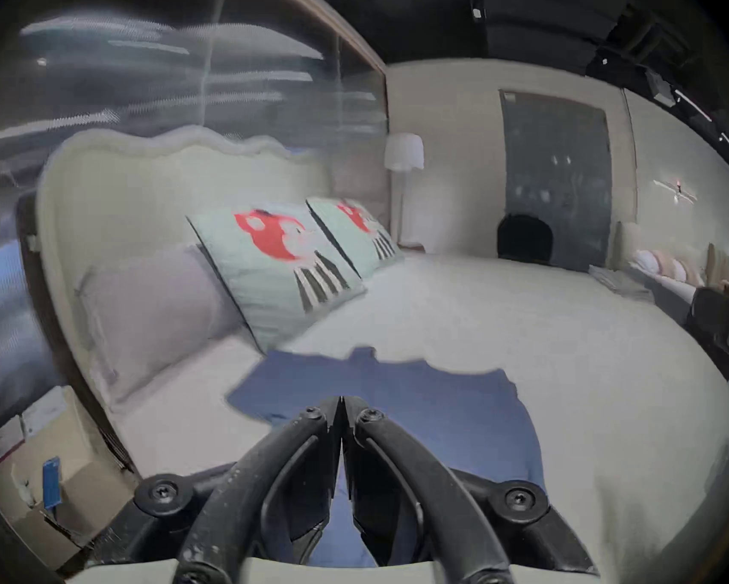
(1) Which is more close to camera, the spot at (529, 369) or the spot at (475, 197)?
Options: the spot at (529, 369) | the spot at (475, 197)
Solution: the spot at (529, 369)
(2) Which is more close to camera, the spot at (533, 224) or the spot at (202, 241)?
Options: the spot at (202, 241) | the spot at (533, 224)
Solution: the spot at (202, 241)
(3) What's the as-the-crow-flies distance from the spot at (394, 123) to the spot at (494, 106)?
Options: 1.22 metres | 1.95 metres
Solution: 1.22 metres
(4) What is the true 3D distance from the spot at (423, 205) to the spot at (202, 241)?
Options: 2.58 metres | 1.20 metres
Solution: 2.58 metres
(5) Work out how far the spot at (494, 106) is from the camera's viewpoint.
Options: 1.96 metres | 3.35 metres
Solution: 1.96 metres
(6) Find the distance between the spot at (475, 197) and the spot at (529, 369).
Options: 2.55 metres | 9.18 metres | 4.84 metres | 17.42 metres
Solution: 2.55 metres
(7) How far does the camera sit from the spot at (423, 205)?
Options: 0.47 metres | 0.84 metres | 2.65 metres | 1.49 metres
Solution: 2.65 metres
